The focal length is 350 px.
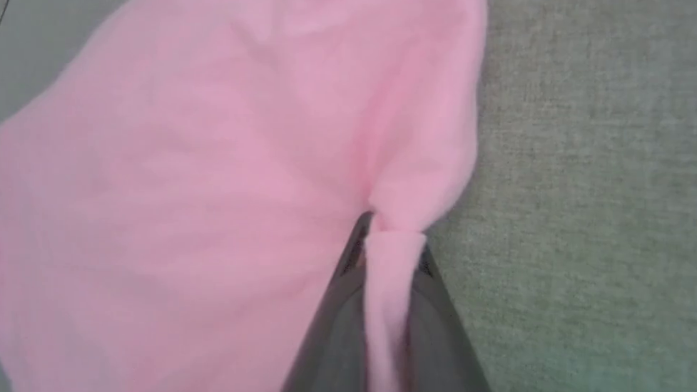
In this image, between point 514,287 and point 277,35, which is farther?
point 277,35

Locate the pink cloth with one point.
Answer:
(391, 269)

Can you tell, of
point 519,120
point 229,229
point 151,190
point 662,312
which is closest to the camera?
point 662,312

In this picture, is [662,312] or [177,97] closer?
[662,312]

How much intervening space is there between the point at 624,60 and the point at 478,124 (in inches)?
1.56

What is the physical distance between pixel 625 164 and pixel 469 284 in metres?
0.050

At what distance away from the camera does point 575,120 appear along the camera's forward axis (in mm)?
88

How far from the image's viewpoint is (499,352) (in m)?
0.090

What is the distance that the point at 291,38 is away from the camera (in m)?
0.137

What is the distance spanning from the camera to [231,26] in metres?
0.152

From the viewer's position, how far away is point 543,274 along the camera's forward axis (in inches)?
3.43

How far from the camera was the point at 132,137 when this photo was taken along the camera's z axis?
16.9 centimetres

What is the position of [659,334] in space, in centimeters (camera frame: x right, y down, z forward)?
(7.1, 3.2, 7.4)

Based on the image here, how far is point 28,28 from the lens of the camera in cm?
28.9

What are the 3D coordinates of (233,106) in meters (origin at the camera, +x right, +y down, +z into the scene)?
(-0.047, -0.037, 0.149)

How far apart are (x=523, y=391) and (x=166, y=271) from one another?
0.136 m

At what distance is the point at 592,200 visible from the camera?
84 mm

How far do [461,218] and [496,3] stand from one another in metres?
0.067
